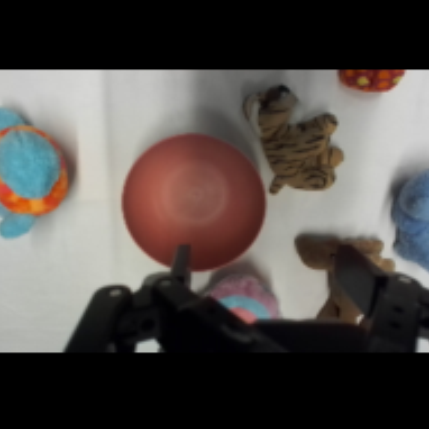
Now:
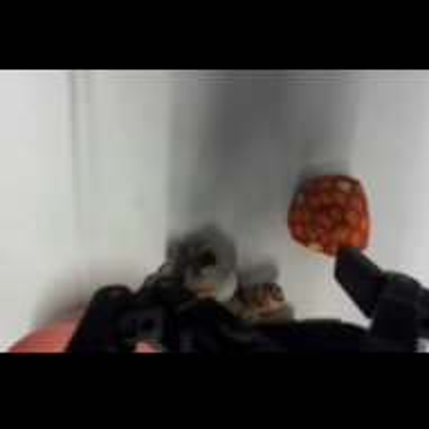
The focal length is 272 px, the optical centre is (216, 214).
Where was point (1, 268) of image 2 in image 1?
[111, 117]
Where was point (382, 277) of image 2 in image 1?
on the gripper
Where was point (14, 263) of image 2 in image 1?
[122, 113]
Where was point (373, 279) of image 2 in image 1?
on the gripper
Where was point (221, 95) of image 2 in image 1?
out of view
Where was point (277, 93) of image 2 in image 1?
out of view
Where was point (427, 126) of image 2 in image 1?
out of view
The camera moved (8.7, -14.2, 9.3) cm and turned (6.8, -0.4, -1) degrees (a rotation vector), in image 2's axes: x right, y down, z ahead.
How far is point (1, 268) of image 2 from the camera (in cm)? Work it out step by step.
Match in image 1: (111, 117)
Lens distortion: small
Without the rotation = (111, 117) rotated by (-6.8, 0.4, 1) degrees = (118, 151)
Shift in x = 118 − 1 = 117 px
Pixels from centre = 118 − 216 = -98 px
Depth = (focal length × move right − pixels from centre × move ahead) ÷ shift = (272 × 8.7 − (-98) × 9.3) ÷ 117 = (2366.4 − (-911.4)) ÷ 117 = 3277.8 ÷ 117 = 28.0 cm
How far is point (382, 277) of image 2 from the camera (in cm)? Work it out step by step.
Match in image 1: it moves with the camera, so can't triangulate
Estimated depth ≈ 11.2 cm
